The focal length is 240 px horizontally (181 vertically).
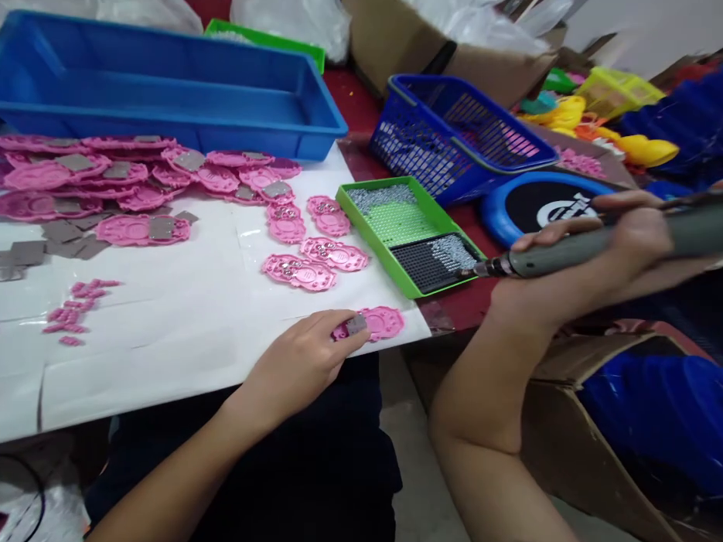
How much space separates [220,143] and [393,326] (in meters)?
0.415

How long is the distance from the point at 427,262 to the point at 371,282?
0.303 feet

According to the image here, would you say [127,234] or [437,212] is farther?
[437,212]

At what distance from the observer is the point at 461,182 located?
0.395m

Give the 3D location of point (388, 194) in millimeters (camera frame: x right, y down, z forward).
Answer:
(43, -169, 423)

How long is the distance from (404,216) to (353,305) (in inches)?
8.54

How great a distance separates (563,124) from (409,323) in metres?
0.862

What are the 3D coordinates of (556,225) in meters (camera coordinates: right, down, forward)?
(0.140, -0.044, 0.209)

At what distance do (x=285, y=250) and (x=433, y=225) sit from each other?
9.94 inches

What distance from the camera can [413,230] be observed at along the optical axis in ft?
1.341

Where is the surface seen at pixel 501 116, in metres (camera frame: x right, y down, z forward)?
(0.222, -0.332, 0.442)

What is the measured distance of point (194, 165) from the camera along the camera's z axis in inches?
11.10

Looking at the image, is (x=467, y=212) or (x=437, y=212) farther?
(x=467, y=212)

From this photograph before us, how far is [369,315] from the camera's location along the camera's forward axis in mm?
319

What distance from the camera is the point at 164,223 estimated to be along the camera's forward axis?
0.855 ft

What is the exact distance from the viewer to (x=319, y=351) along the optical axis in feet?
0.716

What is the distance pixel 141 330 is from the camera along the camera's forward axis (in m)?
0.213

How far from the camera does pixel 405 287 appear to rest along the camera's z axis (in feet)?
1.113

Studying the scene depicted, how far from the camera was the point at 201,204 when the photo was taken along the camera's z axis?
30.1 centimetres

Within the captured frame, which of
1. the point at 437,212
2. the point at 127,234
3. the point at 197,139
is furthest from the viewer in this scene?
the point at 437,212

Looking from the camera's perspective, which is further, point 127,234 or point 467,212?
point 467,212

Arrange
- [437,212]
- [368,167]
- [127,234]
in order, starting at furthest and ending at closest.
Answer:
[368,167] > [437,212] > [127,234]

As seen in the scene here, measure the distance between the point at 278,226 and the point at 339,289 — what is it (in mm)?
144
